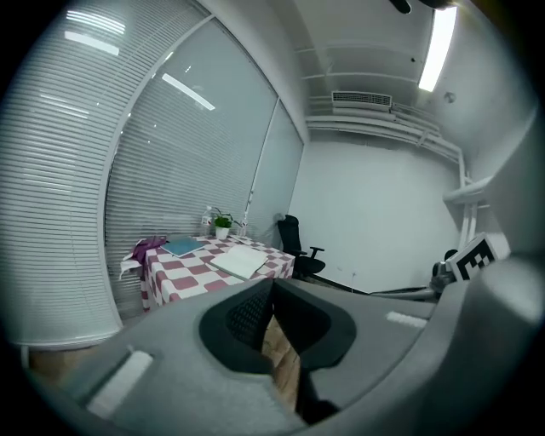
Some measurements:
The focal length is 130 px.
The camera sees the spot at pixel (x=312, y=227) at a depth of 2.202 m.
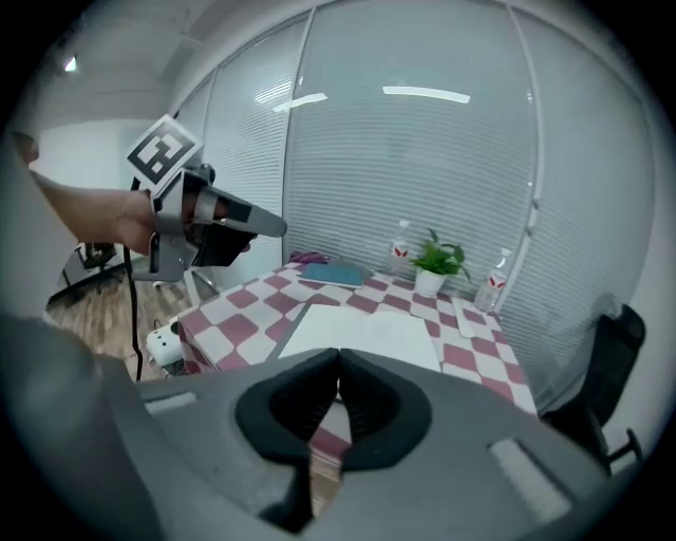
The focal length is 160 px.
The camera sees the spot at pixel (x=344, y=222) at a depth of 0.685 m.
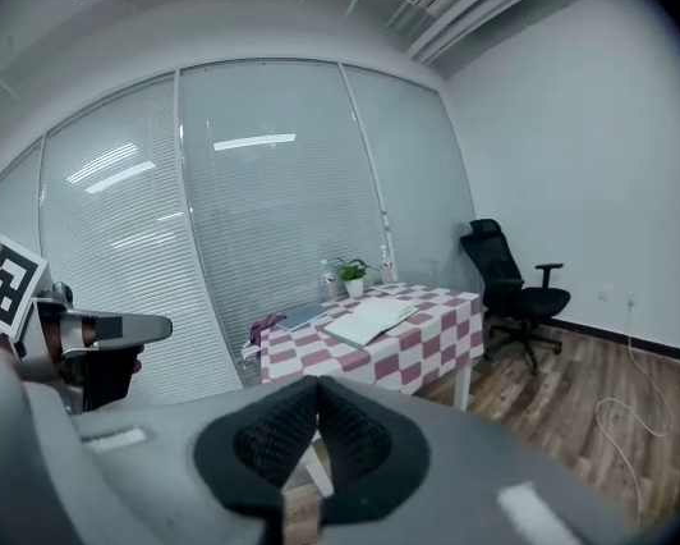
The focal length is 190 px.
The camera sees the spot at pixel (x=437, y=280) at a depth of 1.459 m.
